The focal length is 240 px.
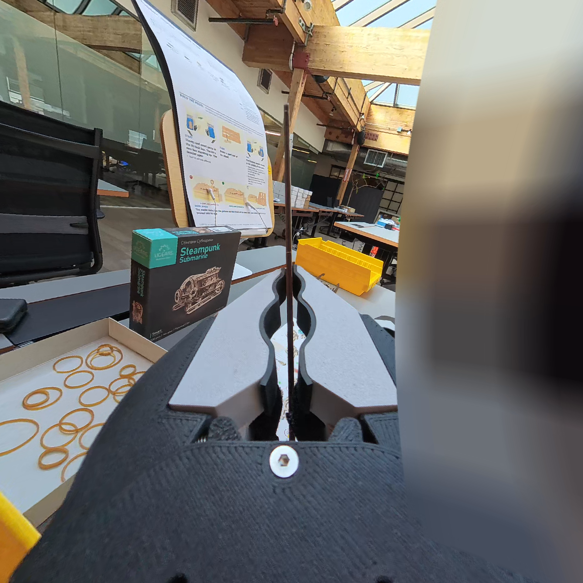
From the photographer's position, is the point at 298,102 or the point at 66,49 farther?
the point at 298,102

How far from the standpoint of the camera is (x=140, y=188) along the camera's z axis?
4387 millimetres

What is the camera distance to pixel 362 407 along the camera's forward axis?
0.06 meters

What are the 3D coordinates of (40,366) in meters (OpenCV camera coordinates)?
(-0.302, 0.091, 0.295)

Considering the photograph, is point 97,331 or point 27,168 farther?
point 27,168

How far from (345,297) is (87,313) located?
634 millimetres

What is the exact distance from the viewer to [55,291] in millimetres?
427

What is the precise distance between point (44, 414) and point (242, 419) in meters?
0.31

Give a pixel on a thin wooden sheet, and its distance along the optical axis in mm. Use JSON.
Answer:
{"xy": [287, 195], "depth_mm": 145}

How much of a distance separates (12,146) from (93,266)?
547 mm

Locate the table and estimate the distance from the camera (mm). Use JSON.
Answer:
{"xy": [79, 284], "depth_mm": 467}

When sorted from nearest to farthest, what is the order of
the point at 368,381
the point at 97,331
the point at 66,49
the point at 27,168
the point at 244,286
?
the point at 368,381
the point at 97,331
the point at 244,286
the point at 27,168
the point at 66,49

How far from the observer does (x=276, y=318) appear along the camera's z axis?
10.5cm

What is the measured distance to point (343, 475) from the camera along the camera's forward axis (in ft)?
0.16

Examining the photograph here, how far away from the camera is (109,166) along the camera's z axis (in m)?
3.71

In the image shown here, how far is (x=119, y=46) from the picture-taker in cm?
316.7

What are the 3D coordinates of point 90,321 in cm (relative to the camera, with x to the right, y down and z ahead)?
(-31.9, 4.7, 38.9)

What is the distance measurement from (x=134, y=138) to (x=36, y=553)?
497.4 centimetres

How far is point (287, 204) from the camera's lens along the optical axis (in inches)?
5.78
